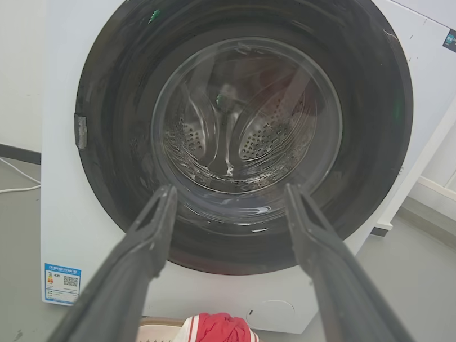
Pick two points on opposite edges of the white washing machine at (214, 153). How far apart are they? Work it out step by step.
True size ~ 61.9 cm
Edges: (43, 151), (416, 157)
Size in pixels = sqrt((416 - 43)**2 + (157 - 151)**2) = 373 px
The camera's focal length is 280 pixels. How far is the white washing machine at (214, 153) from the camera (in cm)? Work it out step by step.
Depth = focal length * true size / size in pixels = 280 * 61.9 / 373 = 46.5 cm
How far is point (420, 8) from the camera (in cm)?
37.5
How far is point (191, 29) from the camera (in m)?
0.353
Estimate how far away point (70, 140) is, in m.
0.413
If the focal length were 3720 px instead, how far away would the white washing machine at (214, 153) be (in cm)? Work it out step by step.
Depth = focal length * true size / size in pixels = 3720 * 61.9 / 373 = 617.3 cm
